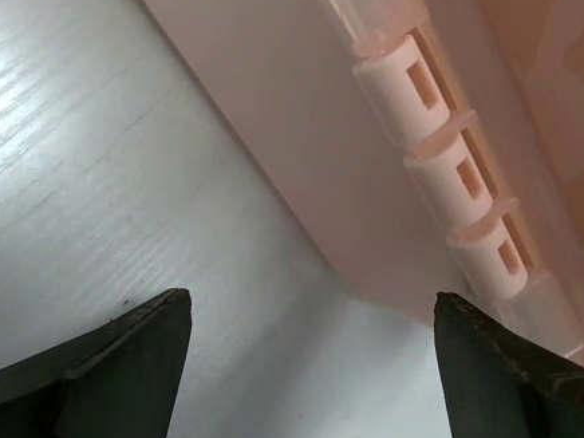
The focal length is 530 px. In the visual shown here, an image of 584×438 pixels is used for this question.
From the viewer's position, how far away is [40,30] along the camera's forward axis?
0.159 metres

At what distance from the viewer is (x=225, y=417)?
19.2cm

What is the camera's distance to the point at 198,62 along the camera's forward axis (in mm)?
172

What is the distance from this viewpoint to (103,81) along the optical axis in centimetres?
16.8

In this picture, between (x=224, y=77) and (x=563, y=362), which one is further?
(x=224, y=77)

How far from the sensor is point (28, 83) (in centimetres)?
15.7

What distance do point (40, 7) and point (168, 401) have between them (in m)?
0.118

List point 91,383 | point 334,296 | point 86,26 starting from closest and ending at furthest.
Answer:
point 91,383
point 86,26
point 334,296

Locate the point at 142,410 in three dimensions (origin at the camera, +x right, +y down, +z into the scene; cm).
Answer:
(-3.3, 4.2, 11.5)

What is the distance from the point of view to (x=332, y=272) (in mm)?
217

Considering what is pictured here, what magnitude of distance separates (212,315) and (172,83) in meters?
0.081

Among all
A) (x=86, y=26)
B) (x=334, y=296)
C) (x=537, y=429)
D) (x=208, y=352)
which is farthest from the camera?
(x=334, y=296)

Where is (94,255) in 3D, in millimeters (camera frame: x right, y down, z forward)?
(-61, 11, 167)

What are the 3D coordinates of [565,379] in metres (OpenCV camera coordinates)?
(0.044, 0.026, 0.079)

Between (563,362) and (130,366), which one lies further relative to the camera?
(130,366)

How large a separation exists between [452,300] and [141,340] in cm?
7.5

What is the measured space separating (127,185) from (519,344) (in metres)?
0.127

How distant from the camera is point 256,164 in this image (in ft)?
0.647

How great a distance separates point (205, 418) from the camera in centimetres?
18.7

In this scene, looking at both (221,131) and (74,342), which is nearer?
(74,342)

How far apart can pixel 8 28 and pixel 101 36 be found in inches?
0.98

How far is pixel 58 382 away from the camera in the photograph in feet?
0.276

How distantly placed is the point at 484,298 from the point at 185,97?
11.9cm
